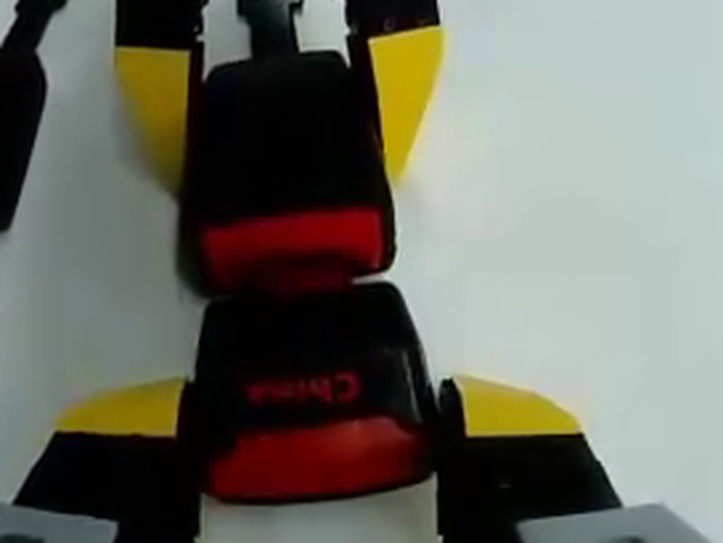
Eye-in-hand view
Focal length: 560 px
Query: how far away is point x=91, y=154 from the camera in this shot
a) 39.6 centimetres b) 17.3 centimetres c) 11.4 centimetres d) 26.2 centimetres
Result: b) 17.3 centimetres
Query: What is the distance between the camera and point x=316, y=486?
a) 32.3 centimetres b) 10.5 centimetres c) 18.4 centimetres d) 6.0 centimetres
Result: b) 10.5 centimetres
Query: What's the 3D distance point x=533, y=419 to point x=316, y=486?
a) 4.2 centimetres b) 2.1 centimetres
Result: a) 4.2 centimetres
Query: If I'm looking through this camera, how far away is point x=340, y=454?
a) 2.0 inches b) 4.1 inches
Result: b) 4.1 inches
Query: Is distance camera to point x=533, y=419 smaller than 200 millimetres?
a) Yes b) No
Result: a) Yes
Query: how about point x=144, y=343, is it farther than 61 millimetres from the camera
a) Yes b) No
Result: a) Yes
